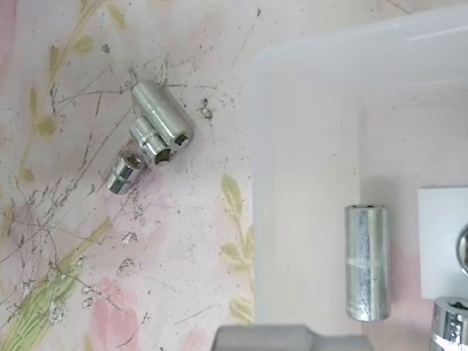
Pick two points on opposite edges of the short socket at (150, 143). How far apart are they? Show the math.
Physical size ~ 3.2 cm
Opposite edges: (134, 121), (164, 162)
Size in pixels = sqrt((164 - 134)**2 + (162 - 121)**2) = 51 px
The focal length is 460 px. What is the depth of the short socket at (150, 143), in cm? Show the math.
Distance from the camera = focal length * physical size / size in pixels = 460 * 3.2 / 51 = 28.9 cm
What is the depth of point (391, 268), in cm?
21.5
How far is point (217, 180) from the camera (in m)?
0.278
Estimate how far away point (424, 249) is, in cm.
20.6
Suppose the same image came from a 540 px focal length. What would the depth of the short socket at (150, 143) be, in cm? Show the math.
Distance from the camera = focal length * physical size / size in pixels = 540 * 3.2 / 51 = 33.9 cm
